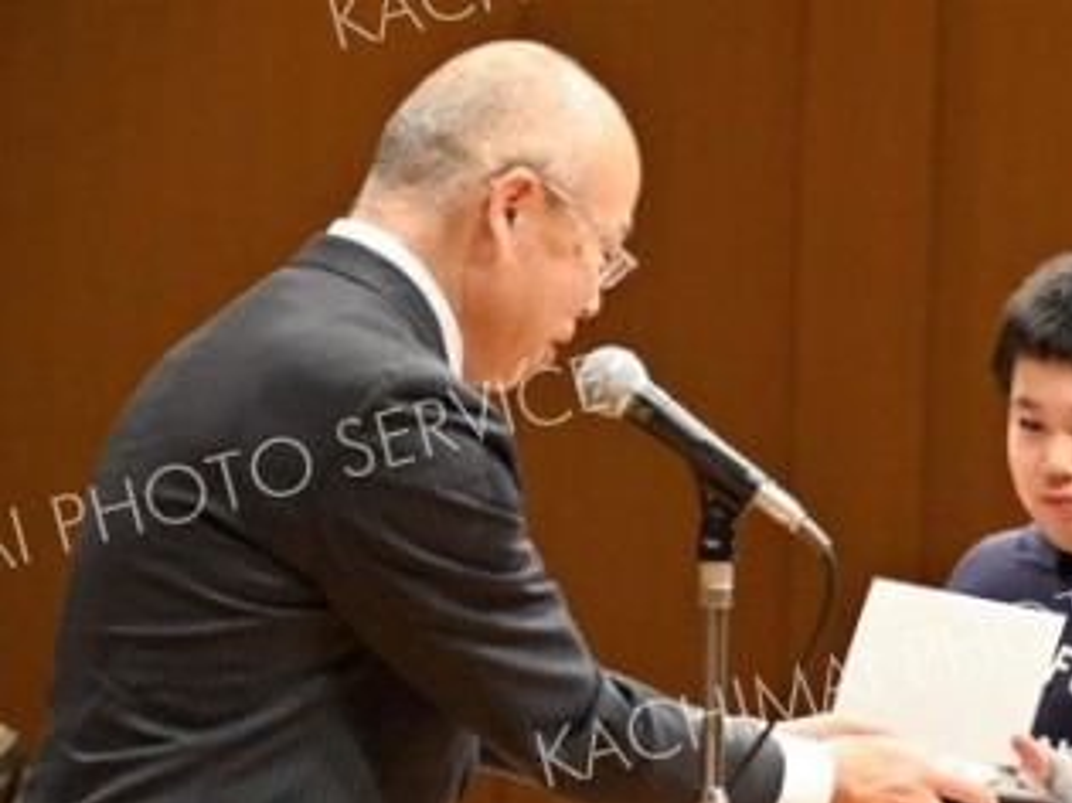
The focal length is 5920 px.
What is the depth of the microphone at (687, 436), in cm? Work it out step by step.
Opposite edges: (573, 379), (826, 533)
True size across the view ~ 21.3 cm
Size in pixels = sqrt((826 - 573)**2 + (533 - 379)**2) = 296 px
Distance = focal length * true size / size in pixels = 5920 * 21.3 / 296 = 426.0 cm
